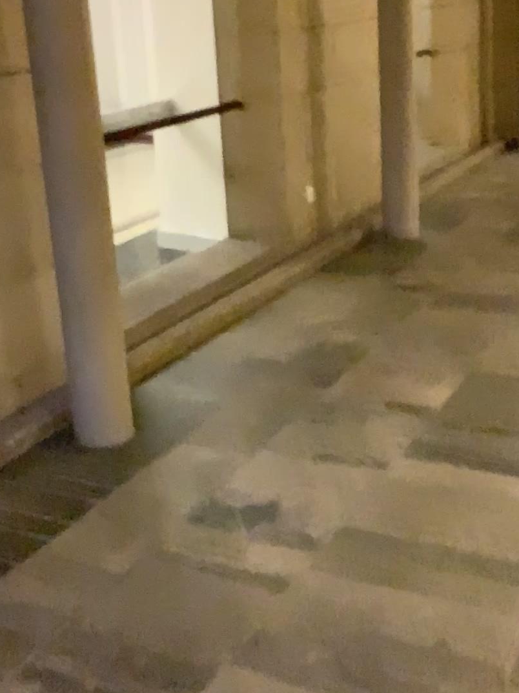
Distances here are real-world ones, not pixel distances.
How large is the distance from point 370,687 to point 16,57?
271 centimetres

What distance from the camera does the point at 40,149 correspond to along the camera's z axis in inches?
135

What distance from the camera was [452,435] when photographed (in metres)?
3.69

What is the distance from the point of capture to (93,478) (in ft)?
11.5

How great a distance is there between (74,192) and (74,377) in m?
0.65

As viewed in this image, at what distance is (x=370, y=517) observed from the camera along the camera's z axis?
3154 millimetres

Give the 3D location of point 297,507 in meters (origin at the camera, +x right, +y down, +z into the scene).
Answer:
(0.11, 0.49, 3.23)

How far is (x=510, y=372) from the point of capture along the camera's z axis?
4241mm

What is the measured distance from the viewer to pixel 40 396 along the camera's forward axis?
4.09m

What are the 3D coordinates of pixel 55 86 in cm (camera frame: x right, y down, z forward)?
(-67, -85, 333)

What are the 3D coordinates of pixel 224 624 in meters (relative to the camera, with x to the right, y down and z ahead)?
(-0.09, 0.69, 2.65)

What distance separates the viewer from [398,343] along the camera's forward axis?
4663mm

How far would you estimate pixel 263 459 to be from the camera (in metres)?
3.58

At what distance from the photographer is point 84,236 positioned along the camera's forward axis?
3471mm
